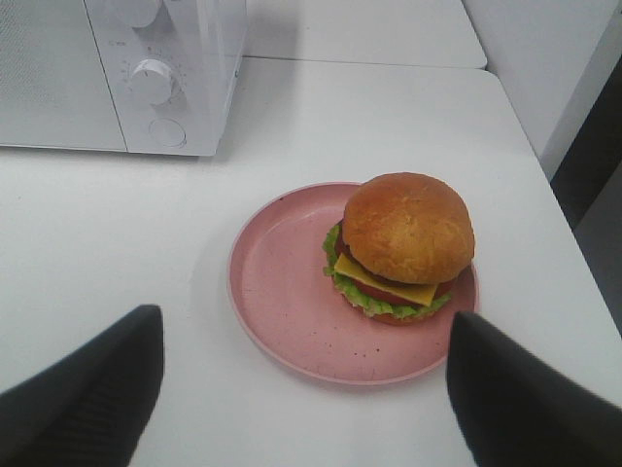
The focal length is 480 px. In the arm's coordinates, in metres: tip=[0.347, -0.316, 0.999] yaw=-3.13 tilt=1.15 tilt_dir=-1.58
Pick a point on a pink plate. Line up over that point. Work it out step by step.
Pink plate: pixel (283, 293)
Spot straight below the gripper: below the image
Offset right in the image ≈ -0.005 m
Offset up in the image ≈ 0.175 m
Image right, in the arm's axes = (cos(yaw), sin(yaw)) = (cos(-3.13), sin(-3.13)) = (-1.000, -0.012)
Image up, in the arm's axes = (-sin(yaw), cos(yaw)) = (0.012, -1.000)
Move = offset right × image right + offset up × image up = -0.005 × (-1.000, -0.012) + 0.175 × (0.012, -1.000) = (0.007, -0.175) m
Target = tip + move = (0.347, -0.316) + (0.007, -0.175) = (0.354, -0.491) m
Length of the move = √(0.007² + (-0.175)²) = 0.175 m
Lined up to begin with (within 0.02 m)? 0.175 ≥ 0.02, so no
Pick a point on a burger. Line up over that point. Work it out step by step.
Burger: pixel (407, 248)
Spot straight below the gripper: below the image
Offset right in the image ≈ 0.080 m
Offset up in the image ≈ 0.159 m
Image right, in the arm's axes = (cos(yaw), sin(yaw)) = (cos(-3.13), sin(-3.13)) = (-1.000, -0.012)
Image up, in the arm's axes = (-sin(yaw), cos(yaw)) = (0.012, -1.000)
Move = offset right × image right + offset up × image up = 0.080 × (-1.000, -0.012) + 0.159 × (0.012, -1.000) = (-0.078, -0.160) m
Target = tip + move = (0.347, -0.316) + (-0.078, -0.160) = (0.269, -0.476) m
Length of the move = √((-0.078)² + (-0.160)²) = 0.178 m
Lined up to begin with (within 0.02 m)? 0.178 ≥ 0.02, so no
